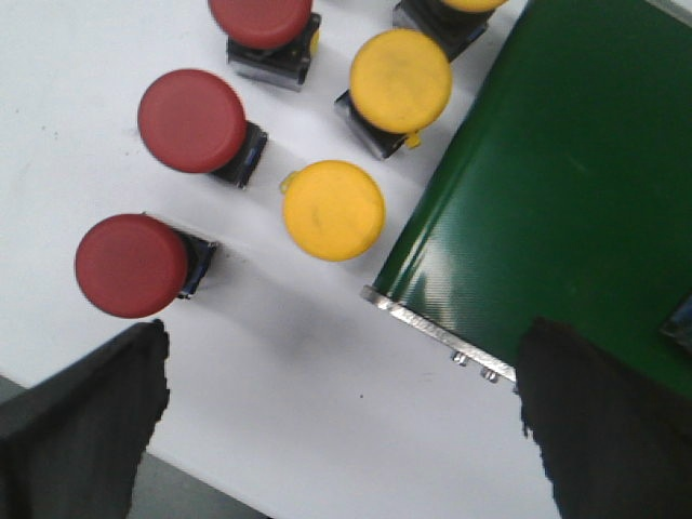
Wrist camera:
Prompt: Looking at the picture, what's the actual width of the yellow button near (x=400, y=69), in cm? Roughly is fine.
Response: 4 centimetres

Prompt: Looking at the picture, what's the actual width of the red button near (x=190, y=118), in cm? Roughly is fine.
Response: 4 centimetres

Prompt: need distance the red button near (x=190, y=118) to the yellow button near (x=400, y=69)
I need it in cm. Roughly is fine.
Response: 8 centimetres

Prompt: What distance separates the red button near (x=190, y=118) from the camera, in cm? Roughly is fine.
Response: 19 centimetres

